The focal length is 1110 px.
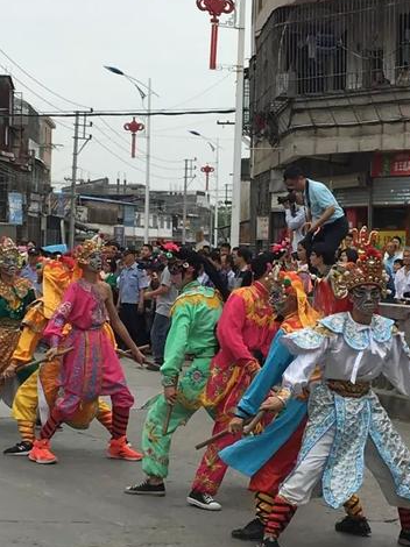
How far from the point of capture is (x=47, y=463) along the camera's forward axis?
29.1ft

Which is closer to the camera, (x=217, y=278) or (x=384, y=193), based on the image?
(x=217, y=278)

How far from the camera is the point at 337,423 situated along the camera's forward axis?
20.7 feet

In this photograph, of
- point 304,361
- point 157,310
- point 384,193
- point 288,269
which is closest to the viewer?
point 304,361

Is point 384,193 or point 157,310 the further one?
point 384,193

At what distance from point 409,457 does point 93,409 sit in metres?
3.45

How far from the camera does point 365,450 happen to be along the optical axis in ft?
21.0

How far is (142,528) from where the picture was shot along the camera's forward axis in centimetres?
696

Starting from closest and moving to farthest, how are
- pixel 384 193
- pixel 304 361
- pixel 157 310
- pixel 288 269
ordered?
pixel 304 361 → pixel 288 269 → pixel 157 310 → pixel 384 193

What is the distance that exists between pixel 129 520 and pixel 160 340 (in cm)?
960

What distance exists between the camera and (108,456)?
368 inches

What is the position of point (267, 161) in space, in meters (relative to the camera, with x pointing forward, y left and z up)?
(28.98, -1.63, 2.95)

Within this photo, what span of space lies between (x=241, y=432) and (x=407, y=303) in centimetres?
774

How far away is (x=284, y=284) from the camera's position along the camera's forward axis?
723 cm

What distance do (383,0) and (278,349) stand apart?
18202mm

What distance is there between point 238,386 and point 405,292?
7.43 m

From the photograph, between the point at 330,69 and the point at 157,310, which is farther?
the point at 330,69

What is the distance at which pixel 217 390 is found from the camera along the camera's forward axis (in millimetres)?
7546

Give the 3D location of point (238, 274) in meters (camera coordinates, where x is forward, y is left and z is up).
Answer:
(14.21, -0.43, -0.01)

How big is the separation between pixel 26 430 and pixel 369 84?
52.4ft

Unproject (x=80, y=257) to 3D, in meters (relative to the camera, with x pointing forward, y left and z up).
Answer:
(8.97, 1.01, 0.13)

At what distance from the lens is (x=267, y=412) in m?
6.54

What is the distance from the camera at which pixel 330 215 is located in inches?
372
